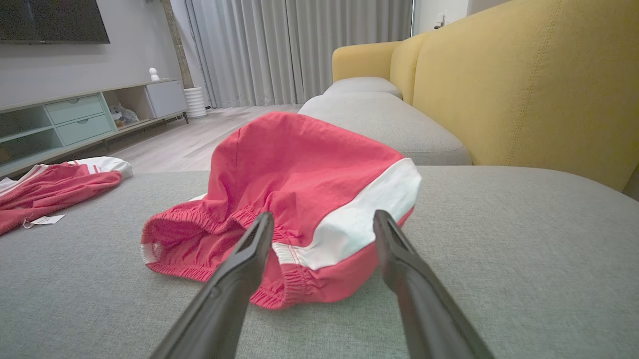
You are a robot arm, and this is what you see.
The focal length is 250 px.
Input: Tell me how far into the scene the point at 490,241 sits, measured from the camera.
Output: 243 millimeters
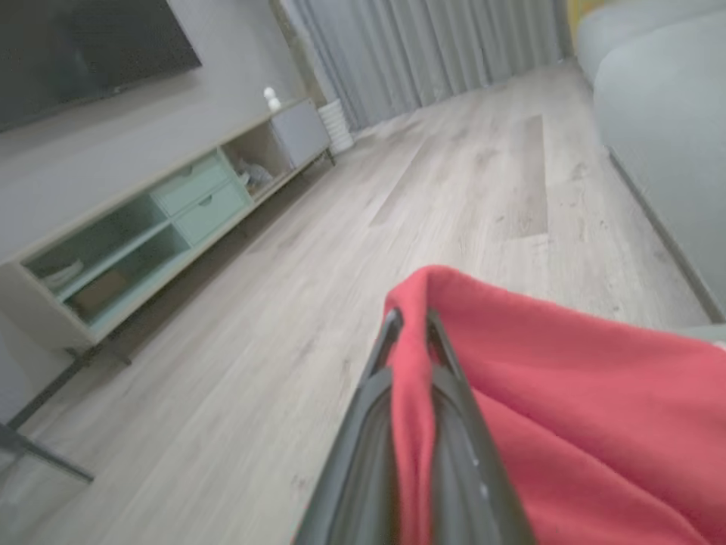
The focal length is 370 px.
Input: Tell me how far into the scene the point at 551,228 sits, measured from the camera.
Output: 1030 millimeters
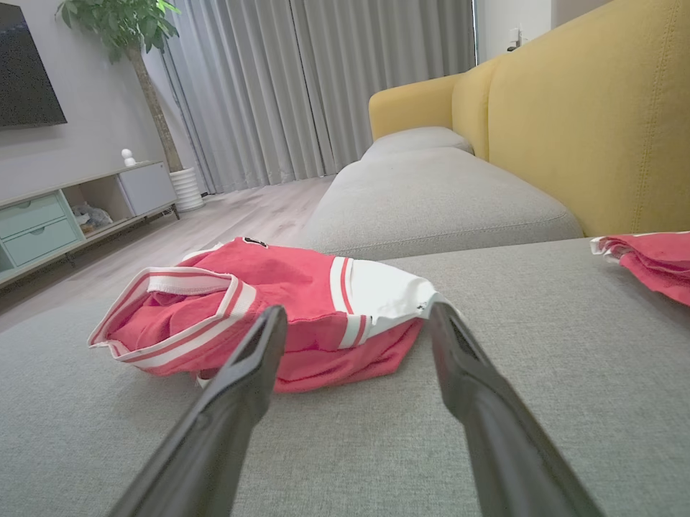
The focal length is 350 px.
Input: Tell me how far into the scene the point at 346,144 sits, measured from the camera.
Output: 3727 millimeters
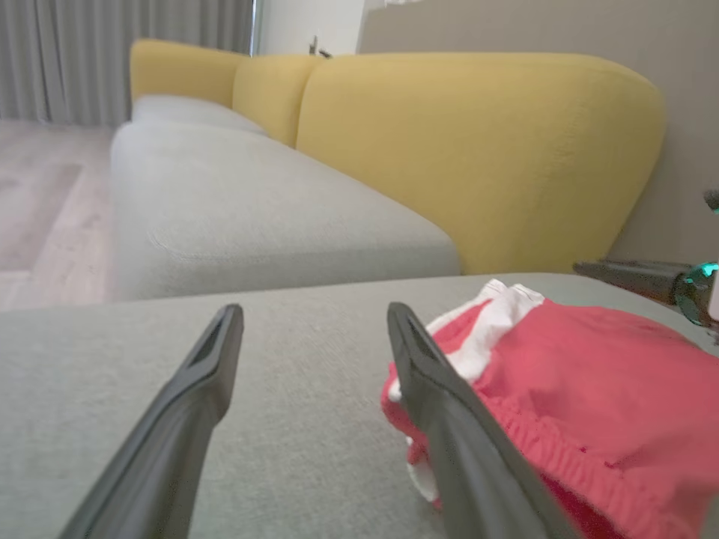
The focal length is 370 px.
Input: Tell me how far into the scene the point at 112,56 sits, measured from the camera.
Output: 2644 millimeters
